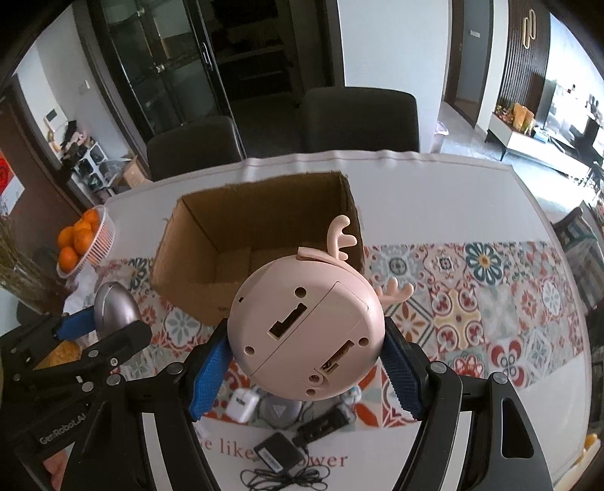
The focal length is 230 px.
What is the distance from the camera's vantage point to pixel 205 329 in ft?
1.151

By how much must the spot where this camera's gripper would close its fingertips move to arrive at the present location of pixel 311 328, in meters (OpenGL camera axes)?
(0.001, 0.010, 0.041)

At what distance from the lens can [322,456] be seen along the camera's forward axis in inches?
9.13

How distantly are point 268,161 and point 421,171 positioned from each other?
0.391 meters

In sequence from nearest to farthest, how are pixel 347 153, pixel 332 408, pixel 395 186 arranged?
pixel 332 408 < pixel 395 186 < pixel 347 153

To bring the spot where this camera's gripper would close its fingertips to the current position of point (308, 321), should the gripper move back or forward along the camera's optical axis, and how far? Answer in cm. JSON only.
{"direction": "back", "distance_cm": 4.2}

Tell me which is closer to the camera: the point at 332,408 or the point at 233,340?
the point at 233,340

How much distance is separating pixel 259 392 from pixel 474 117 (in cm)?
348.3

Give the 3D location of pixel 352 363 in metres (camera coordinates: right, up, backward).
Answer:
(0.020, -0.044, -0.091)

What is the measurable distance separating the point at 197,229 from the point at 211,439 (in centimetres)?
33.3

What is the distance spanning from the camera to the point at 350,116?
2.023 feet

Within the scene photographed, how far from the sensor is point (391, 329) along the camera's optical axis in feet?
0.314

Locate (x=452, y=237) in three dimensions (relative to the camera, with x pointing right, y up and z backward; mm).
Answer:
(282, 43, -381)

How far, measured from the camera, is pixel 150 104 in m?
1.122

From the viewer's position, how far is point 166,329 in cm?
35.7

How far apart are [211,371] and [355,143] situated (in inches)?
29.46

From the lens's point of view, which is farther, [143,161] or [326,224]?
[143,161]

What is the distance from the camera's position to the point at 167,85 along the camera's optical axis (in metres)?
1.021

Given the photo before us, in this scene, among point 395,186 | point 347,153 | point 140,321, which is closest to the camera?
point 140,321

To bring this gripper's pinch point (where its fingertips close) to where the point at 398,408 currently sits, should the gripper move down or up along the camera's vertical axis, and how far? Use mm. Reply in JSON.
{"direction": "down", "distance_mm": 168}

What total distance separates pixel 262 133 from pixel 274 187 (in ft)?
7.128

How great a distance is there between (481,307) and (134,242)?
77.7 centimetres

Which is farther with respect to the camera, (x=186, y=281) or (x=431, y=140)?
(x=431, y=140)

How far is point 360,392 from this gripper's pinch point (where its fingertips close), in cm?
20.3

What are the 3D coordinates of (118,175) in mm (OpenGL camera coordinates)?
(-1437, 648, -1272)

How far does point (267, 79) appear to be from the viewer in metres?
2.426

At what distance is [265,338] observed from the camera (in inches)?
3.52
